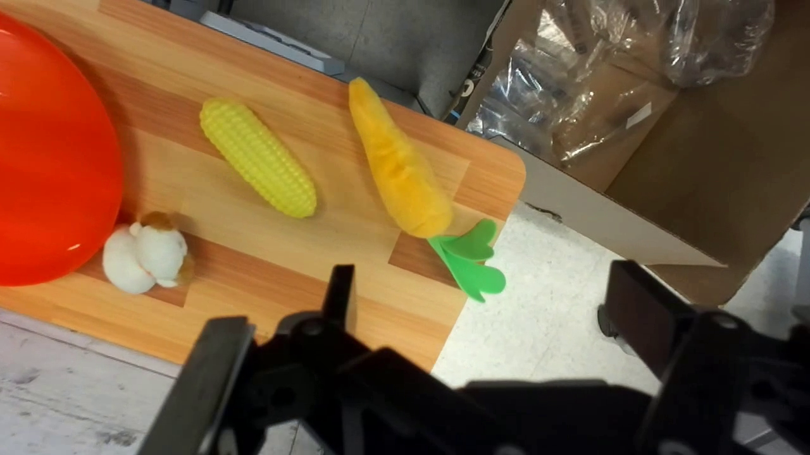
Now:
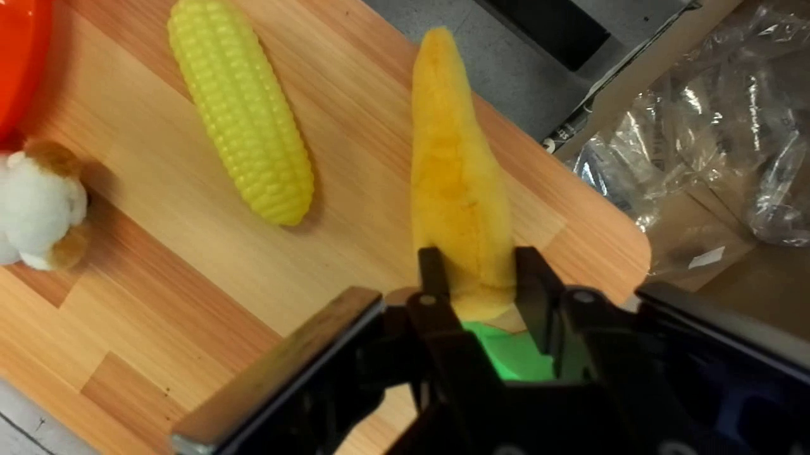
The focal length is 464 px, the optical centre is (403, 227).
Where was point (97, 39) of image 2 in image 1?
[150, 139]
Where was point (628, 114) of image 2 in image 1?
[543, 11]
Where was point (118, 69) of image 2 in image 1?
[170, 153]
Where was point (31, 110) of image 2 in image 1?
[125, 194]
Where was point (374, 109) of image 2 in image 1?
[335, 130]
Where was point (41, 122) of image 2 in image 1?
[136, 200]
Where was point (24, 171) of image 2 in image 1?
[148, 234]
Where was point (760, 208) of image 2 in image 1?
[674, 59]
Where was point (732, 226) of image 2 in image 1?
[656, 81]
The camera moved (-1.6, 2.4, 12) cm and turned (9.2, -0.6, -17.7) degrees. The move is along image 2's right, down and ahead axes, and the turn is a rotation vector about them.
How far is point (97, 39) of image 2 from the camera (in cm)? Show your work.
Match in image 1: (150, 139)
Lens distortion: small
Without the rotation = (150, 139) rotated by (-9.2, 0.6, 17.7) degrees = (190, 145)
Disparity in y = 145 − 39 = 106 px
Pixels from centre = 145 − 227 = -82 px
Depth = (focal length × move down − pixels from centre × move ahead) ÷ disparity = (464 × 2.4 − (-82) × 12) ÷ 106 = (1113.6 − (-984)) ÷ 106 = 2097.6 ÷ 106 = 19.8 cm
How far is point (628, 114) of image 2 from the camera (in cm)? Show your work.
Match in image 1: (543, 11)
Lens distortion: small
Without the rotation = (543, 11) rotated by (-9.2, 0.6, 17.7) degrees = (586, 144)
Disparity in x = 586 − 628 = -42 px
Pixels from centre = 586 − 403 = 183 px
Depth = (focal length × move right − pixels from centre × move ahead) ÷ disparity = (464 × (-1.6) − 183 × 12) ÷ (-42) = (-742.4 − 2196) ÷ (-42) = -2938.4 ÷ (-42) = 70.0 cm
